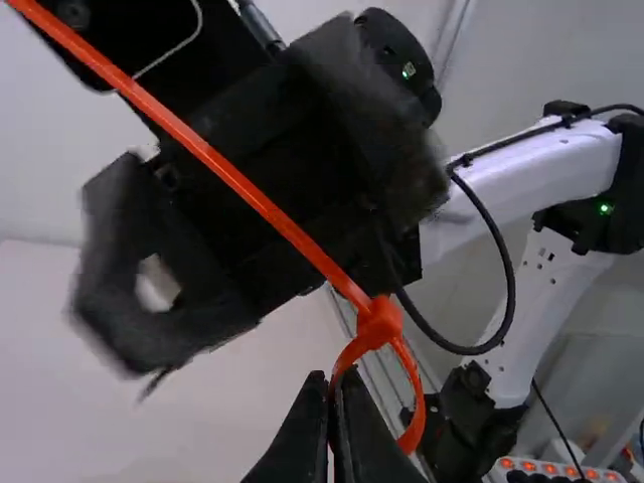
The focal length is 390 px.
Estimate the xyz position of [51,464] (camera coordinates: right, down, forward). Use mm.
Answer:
(-308, 242, 431)

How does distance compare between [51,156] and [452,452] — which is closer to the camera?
[452,452]

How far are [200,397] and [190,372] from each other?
0.052 metres

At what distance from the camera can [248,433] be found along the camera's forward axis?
0.535 meters

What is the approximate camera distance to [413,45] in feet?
0.668

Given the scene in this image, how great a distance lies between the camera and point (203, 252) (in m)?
0.126

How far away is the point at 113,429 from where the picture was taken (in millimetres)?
487

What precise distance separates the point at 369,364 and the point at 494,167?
511mm

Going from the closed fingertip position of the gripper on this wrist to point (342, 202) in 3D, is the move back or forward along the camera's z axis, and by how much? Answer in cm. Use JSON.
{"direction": "forward", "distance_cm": 4.2}

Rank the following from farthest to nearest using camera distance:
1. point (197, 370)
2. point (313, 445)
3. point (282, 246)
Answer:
point (197, 370)
point (282, 246)
point (313, 445)

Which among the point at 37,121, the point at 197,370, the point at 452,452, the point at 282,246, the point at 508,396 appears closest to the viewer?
the point at 282,246

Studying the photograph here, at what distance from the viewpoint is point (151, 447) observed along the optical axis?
0.478m

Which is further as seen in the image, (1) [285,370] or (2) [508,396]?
(1) [285,370]

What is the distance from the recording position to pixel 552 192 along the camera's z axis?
0.302 m

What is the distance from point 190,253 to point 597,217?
34.9 cm

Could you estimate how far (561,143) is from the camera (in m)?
0.294

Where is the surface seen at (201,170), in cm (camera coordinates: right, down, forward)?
(-4.0, -2.3, 12.2)

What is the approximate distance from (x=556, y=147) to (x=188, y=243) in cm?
28.0

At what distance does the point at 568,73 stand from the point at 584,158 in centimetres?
80.0

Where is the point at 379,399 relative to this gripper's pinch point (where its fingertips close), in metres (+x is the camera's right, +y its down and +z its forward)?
(0.080, 0.219, 0.548)

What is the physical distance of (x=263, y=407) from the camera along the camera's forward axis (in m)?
0.582

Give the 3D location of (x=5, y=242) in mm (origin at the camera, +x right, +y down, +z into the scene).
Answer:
(-650, -7, 778)

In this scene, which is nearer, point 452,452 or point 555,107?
point 555,107

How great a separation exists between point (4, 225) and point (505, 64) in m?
1.109

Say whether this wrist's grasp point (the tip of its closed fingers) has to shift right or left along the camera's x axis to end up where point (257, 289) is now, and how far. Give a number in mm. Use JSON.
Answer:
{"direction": "left", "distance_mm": 26}

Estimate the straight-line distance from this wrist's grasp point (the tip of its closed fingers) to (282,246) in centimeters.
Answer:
5.6

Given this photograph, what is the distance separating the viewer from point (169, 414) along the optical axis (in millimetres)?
528
